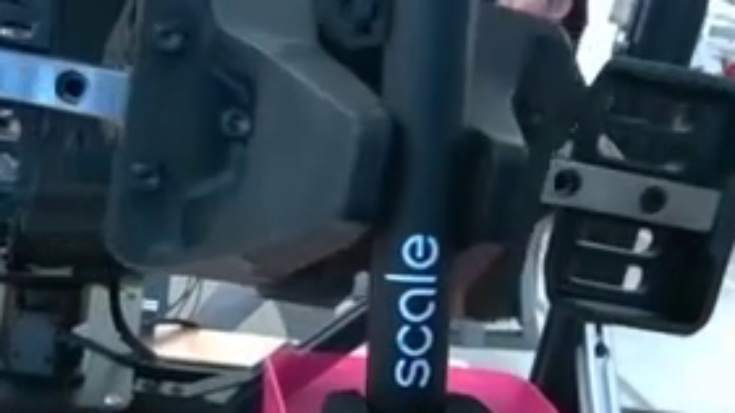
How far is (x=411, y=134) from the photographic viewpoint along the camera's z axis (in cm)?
10.3

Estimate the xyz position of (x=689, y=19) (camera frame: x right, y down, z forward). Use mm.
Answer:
(199, -115, 549)

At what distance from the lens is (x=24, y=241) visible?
0.508 m

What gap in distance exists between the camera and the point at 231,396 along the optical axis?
56.6 cm

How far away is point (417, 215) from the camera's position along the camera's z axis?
10.2 cm

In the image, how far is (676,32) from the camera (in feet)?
1.807

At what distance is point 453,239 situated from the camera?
10.3 cm

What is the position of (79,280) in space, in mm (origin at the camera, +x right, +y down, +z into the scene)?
(-185, 48, 533)

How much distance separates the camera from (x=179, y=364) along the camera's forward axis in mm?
575

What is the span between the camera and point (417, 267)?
0.333ft

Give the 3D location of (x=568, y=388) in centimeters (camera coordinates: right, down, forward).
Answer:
(14.1, 12.9, 59.5)

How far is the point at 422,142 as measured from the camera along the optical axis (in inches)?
4.05
